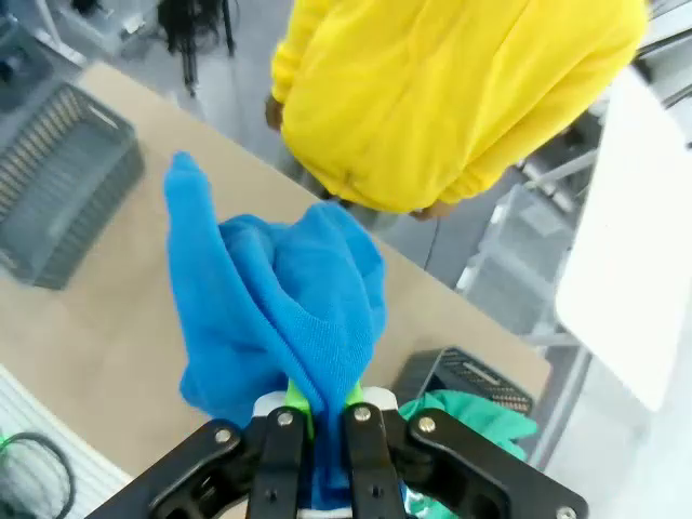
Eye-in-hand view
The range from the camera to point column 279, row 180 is 69.5 cm.
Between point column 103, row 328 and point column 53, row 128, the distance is 38.3 cm.
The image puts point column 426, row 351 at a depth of 64.6 cm.
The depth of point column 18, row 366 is 51.5 cm.
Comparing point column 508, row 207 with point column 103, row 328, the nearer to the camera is point column 103, row 328.
